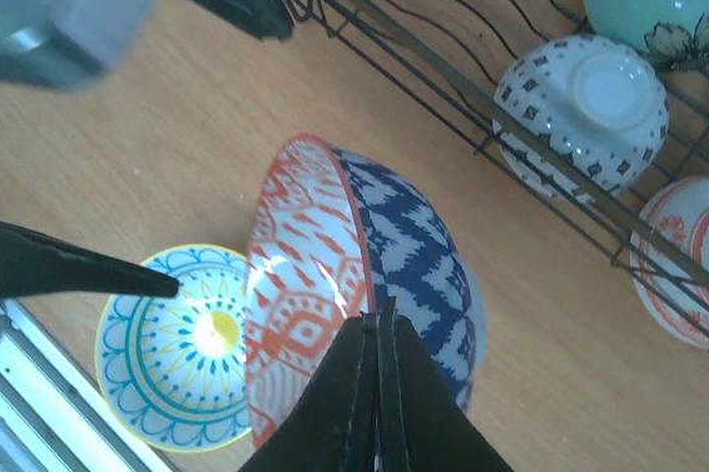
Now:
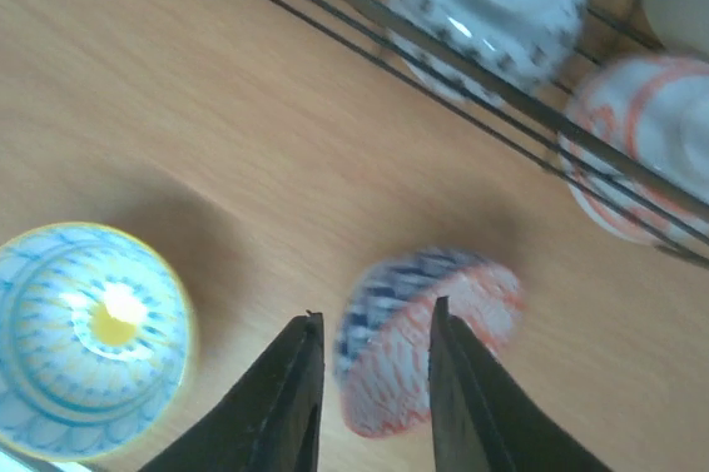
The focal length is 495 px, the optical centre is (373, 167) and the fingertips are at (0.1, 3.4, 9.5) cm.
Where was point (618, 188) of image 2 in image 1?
[682, 290]
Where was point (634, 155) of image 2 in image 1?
[699, 264]
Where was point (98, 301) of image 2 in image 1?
[206, 316]
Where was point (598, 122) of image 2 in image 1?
[668, 229]
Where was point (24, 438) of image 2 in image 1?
[138, 423]
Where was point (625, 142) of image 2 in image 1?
[692, 250]
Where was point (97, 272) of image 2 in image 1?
[209, 290]
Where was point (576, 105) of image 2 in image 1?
[650, 212]
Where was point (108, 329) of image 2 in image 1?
[210, 343]
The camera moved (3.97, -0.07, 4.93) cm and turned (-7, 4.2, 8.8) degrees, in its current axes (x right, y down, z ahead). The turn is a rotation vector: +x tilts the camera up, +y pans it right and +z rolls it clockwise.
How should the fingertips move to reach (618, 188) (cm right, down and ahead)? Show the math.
Match in image 1: (682, 290)
Lens distortion: small, but the shift is too small to rely on once the turn is undone
Estimated depth ~ 26.1 cm
Right of the camera = (x - centre x) * depth / focal length = (618 - 373) * 26.1 / 495 = 12.9 cm
Down from the camera = (y - centre y) * depth / focal length = (188 - 167) * 26.1 / 495 = 1.1 cm
From the fingertips = (right, down, depth) - fingertips = (12.9, 1.1, 26.1) - (0.1, 3.4, 9.5) = (12.8, -2.3, 16.6) cm
Between the fingers? no
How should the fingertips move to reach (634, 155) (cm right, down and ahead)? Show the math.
Match in image 1: (699, 264)
Lens distortion: too large to triangulate
Estimated depth ~ 25.5 cm
Right of the camera ~ 13.6 cm
Down from the camera ~ -0.6 cm
From the fingertips = (right, down, depth) - fingertips = (13.6, -0.6, 25.5) - (0.1, 3.4, 9.5) = (13.5, -4.0, 16.0) cm
Between the fingers? no
